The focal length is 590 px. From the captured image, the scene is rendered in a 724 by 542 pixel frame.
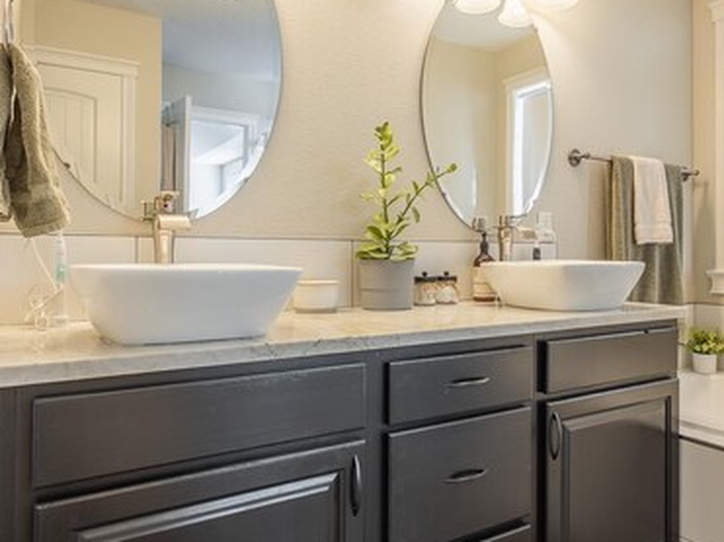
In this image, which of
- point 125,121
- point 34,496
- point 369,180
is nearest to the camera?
point 34,496

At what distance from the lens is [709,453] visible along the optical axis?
1784mm

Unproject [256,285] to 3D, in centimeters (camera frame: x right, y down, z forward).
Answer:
(-20, 3, 115)

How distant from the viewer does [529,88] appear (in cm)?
222

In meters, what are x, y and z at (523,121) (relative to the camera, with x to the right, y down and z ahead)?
(0.64, -0.58, 2.22)

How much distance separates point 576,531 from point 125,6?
1854 mm

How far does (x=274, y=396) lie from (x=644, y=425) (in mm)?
1198

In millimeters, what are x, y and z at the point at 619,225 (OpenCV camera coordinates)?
(1076, -192, 2340)

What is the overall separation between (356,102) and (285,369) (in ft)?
3.37

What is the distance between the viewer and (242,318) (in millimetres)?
1172

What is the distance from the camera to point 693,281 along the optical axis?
2.71 m

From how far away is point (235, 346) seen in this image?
113 centimetres

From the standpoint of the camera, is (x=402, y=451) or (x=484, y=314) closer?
(x=402, y=451)

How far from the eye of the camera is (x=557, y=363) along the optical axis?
1531 millimetres

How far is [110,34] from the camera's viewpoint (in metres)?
1.57

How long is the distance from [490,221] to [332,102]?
2.40ft

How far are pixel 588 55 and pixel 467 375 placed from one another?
1.67 meters

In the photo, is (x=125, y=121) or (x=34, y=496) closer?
(x=34, y=496)

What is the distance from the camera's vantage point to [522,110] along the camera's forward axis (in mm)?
2213

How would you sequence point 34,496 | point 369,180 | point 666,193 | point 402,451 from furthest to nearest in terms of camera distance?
point 666,193, point 369,180, point 402,451, point 34,496

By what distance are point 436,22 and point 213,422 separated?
1.57 metres

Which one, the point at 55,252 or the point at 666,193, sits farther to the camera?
the point at 666,193

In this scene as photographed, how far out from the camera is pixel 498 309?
5.94ft
